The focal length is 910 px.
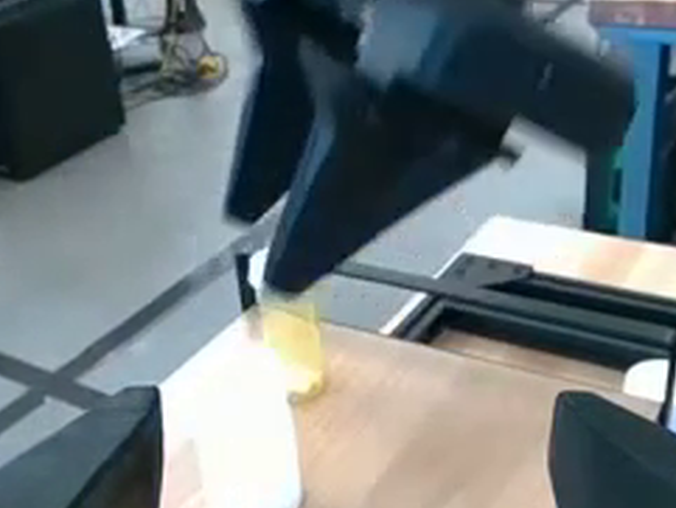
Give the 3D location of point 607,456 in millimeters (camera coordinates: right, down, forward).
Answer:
(27, 20, 92)

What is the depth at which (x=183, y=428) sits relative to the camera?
37.1 cm

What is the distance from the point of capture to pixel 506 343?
0.652 m

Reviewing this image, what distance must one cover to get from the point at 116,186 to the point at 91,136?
39.7cm

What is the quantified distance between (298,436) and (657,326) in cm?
36.7

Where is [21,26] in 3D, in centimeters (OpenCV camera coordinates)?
(-106.9, -76.3, 301.7)

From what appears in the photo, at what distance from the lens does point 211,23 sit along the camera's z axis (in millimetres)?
4768

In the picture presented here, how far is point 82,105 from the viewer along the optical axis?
330.6 centimetres

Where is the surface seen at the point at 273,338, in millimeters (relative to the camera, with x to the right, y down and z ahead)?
(-27, 35, 374)

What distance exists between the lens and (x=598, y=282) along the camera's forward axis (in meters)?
0.718

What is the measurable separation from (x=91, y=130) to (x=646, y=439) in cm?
344.7

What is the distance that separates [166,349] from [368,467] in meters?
1.906

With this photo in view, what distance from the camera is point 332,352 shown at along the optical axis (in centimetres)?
40.9

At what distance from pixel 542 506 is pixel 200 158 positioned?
9.896 feet

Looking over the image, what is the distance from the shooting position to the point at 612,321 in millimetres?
643

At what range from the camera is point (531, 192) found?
2763mm

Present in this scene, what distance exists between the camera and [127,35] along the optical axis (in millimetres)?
4156

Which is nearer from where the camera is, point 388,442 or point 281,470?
point 281,470

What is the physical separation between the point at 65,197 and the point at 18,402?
1143 mm
